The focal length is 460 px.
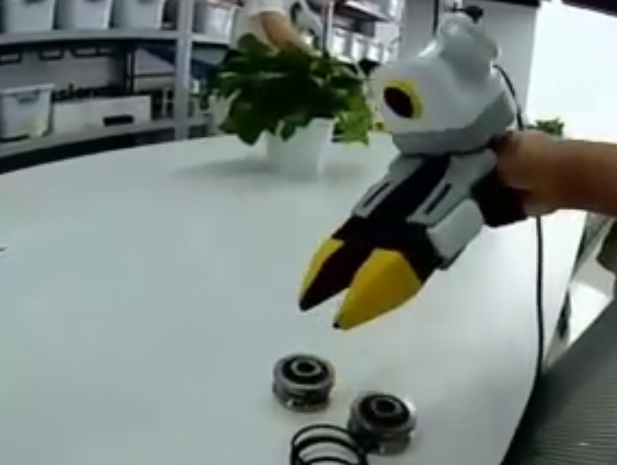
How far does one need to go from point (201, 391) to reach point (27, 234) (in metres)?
0.441

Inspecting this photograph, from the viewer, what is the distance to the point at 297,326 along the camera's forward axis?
386mm

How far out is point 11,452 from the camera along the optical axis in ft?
0.690

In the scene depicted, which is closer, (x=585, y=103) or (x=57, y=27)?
(x=57, y=27)

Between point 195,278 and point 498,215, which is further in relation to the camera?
point 195,278

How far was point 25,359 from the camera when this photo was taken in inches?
11.85

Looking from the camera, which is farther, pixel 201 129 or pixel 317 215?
pixel 201 129

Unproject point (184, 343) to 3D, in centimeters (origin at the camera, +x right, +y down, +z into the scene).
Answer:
(-9.7, 8.5, 34.4)

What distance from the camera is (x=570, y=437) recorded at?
237mm

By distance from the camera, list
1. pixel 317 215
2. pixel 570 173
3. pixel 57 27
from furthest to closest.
pixel 57 27, pixel 317 215, pixel 570 173

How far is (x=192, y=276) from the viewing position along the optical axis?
1.525 feet

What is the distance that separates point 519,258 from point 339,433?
1.563 feet

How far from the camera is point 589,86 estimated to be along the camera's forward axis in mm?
4663

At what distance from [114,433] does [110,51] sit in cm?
306.5

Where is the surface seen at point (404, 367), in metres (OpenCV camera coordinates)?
(0.075, 0.103, 0.341)

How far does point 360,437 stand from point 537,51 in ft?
19.606

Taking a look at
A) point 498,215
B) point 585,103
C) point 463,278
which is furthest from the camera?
point 585,103

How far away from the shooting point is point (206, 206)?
724 mm

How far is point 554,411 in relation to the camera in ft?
0.930

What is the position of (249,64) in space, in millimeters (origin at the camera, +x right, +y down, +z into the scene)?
(-121, -363, 939)

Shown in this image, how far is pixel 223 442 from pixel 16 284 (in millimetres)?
319

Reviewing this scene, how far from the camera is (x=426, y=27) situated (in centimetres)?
553.2

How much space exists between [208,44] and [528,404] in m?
3.096
